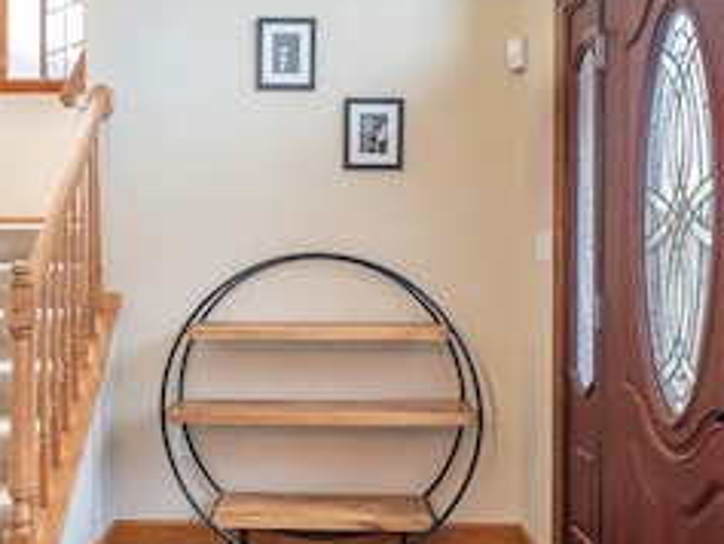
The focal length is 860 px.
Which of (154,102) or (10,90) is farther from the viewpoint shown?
(10,90)

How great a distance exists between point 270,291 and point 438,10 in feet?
4.40

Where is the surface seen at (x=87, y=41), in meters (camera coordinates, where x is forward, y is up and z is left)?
(3.50, 0.96, 1.15)

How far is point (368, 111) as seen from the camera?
11.7 feet

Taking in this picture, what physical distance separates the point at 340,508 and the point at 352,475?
31cm

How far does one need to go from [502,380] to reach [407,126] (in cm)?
110

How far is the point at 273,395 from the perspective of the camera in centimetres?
351

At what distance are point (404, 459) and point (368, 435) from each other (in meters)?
0.18

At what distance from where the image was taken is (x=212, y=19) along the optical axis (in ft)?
11.5

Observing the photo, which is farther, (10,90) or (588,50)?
(10,90)

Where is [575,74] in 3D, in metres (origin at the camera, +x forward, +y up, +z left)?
(2.98, 0.66, -0.70)

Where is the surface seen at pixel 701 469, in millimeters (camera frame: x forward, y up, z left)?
(2004, -440, -744)

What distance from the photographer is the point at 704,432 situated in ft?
6.52

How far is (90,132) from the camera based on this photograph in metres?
3.18

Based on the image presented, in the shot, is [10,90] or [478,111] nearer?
[478,111]

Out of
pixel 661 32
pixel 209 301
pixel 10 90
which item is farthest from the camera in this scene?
pixel 10 90

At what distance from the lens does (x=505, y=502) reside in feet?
11.7

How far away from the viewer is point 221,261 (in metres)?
3.51

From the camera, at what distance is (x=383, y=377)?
11.6 feet

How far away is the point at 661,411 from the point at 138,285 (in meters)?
2.10

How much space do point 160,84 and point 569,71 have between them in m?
1.60

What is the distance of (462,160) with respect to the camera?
11.8ft

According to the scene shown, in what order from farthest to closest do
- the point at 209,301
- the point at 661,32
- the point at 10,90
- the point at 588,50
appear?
the point at 10,90
the point at 209,301
the point at 588,50
the point at 661,32
